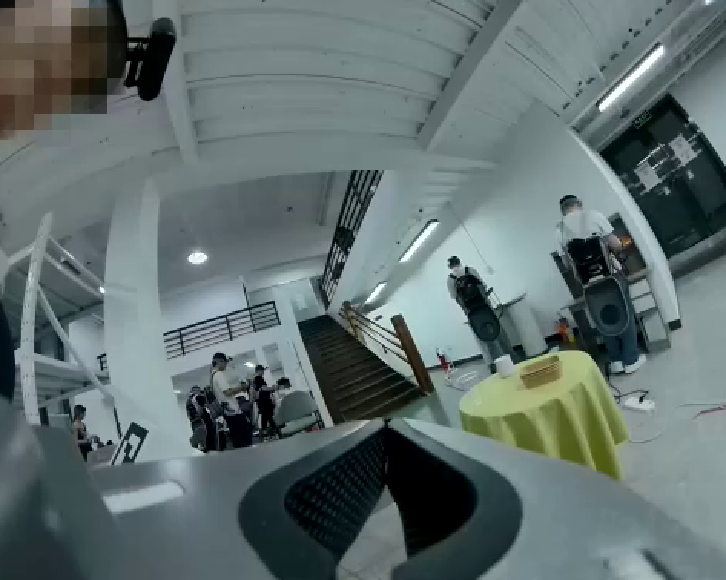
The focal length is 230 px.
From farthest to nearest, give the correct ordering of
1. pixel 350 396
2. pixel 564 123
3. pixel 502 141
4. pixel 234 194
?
pixel 234 194 > pixel 350 396 > pixel 502 141 > pixel 564 123

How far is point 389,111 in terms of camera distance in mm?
1662

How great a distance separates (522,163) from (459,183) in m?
0.926

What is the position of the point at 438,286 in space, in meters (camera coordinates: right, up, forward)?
(1.356, 0.081, 4.058)

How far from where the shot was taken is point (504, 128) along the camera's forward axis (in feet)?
6.938

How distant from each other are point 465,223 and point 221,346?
6578 millimetres

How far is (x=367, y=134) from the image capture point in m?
1.831

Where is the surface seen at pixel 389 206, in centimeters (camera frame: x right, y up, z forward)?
(30.1, 101.7, 273.7)

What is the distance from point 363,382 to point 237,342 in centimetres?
432.9

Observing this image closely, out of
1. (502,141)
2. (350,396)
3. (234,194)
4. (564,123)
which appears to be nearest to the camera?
(564,123)

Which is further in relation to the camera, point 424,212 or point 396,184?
point 424,212

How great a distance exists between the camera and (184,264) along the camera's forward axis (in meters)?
6.004

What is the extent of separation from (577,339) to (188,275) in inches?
351.22

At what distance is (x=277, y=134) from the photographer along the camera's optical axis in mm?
1549

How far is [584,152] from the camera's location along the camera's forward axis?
1.513 m

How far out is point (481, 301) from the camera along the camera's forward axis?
2431 mm

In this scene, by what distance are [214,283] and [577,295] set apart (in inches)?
335.51

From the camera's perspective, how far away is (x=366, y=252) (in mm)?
3650

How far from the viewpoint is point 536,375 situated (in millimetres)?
627

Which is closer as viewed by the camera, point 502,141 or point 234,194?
point 502,141

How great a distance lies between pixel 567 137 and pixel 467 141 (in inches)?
42.29

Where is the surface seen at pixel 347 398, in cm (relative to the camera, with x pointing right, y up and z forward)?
(-25.1, -158.1, 320.5)
